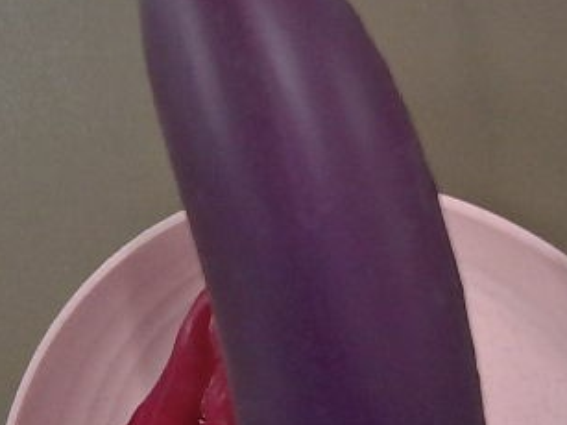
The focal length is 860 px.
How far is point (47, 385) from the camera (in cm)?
24.9
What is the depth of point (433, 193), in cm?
10.4
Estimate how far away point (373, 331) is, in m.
0.094
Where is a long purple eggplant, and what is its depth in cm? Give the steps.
Position in the image: (305, 182)
Edge pixels: (212, 291), (448, 239)
Span in the image = sqrt((448 - 212)^2 + (291 - 239)^2) = 242 px
Actual span: about 2.9 cm
Depth = focal length * actual span / span in the image = 860 * 2.9 / 242 = 10.3 cm
